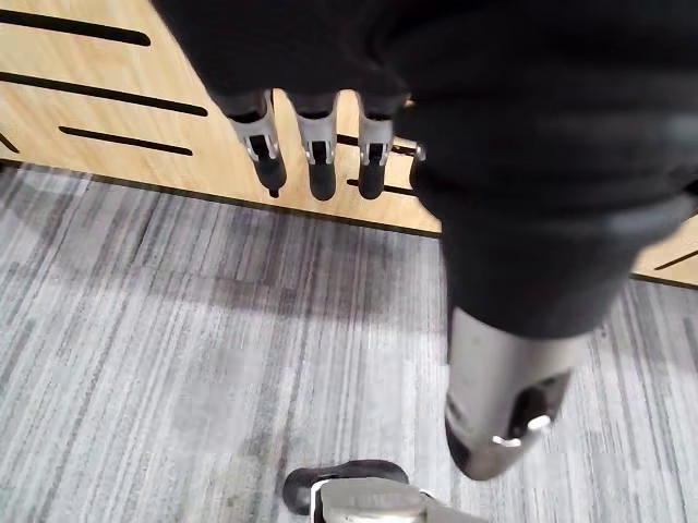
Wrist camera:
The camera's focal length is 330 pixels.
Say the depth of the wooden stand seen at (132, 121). In camera coordinates, the wooden stand seen at (132, 121) has a depth of 43.9 centimetres.
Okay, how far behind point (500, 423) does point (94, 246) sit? The range offset of point (94, 246) beyond point (500, 423) is 50.1 centimetres.
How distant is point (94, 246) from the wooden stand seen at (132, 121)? The direct distance between the wooden stand seen at (132, 121) and point (94, 246) works out to 26.8 centimetres.
